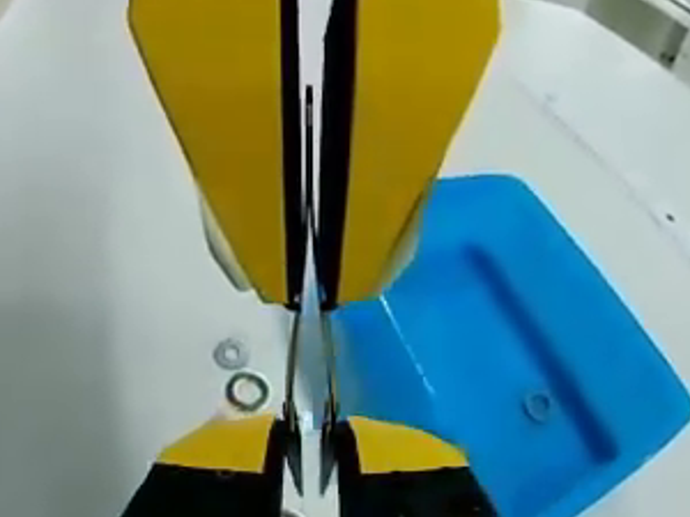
(1) Find the distance between the spot at pixel (x=412, y=161) and the single washer at (x=537, y=405).
Solution: From the spot at pixel (x=412, y=161) to the single washer at (x=537, y=405) it is 199 mm.
(2) What margin of depth does the single washer at (x=537, y=405) have over the spot at pixel (x=286, y=155)?
Solution: The extra depth of the single washer at (x=537, y=405) over the spot at pixel (x=286, y=155) is 157 mm.
(3) distance from camera to the spot at pixel (x=90, y=341)?
Solution: The photo places the spot at pixel (x=90, y=341) at a depth of 198 mm.
